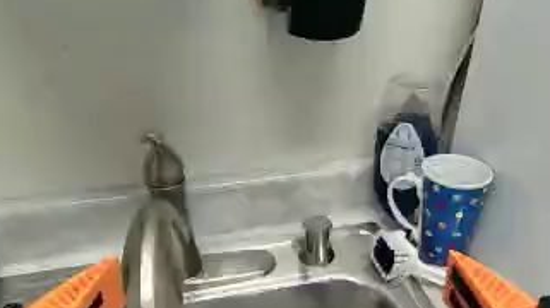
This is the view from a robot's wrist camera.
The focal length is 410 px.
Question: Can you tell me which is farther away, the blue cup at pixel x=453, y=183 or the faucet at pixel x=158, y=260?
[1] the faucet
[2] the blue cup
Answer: 2

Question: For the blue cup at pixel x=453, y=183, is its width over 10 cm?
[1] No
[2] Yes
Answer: 2

